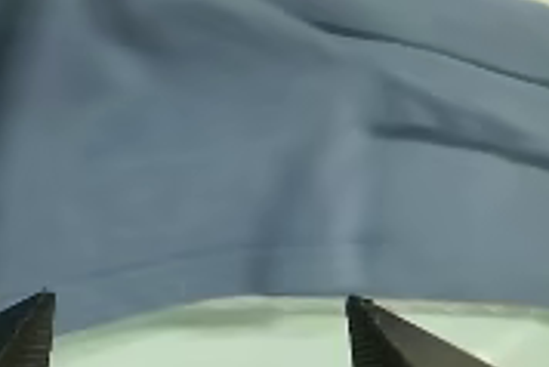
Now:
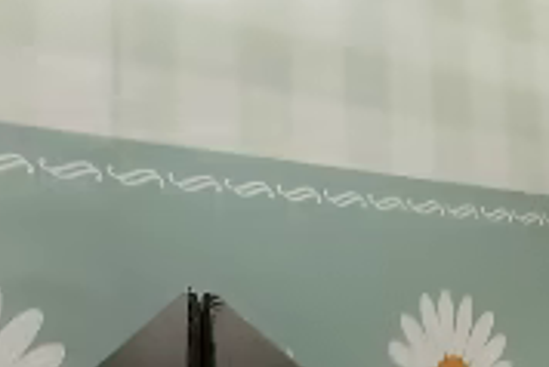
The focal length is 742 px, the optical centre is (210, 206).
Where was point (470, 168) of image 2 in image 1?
out of view
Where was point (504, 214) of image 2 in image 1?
out of view
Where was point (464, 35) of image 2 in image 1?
out of view
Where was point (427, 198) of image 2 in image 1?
out of view
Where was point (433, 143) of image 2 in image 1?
out of view
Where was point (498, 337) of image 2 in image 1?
out of view
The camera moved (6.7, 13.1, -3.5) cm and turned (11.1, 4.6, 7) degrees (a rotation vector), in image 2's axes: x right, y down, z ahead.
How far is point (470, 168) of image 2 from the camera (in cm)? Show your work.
Same point in image 1: out of view, so can't triangulate
Depth by eye ≈ 51.7 cm
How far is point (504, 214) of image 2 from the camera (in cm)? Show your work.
Same point in image 1: out of view, so can't triangulate
Depth by eye ≈ 53.0 cm
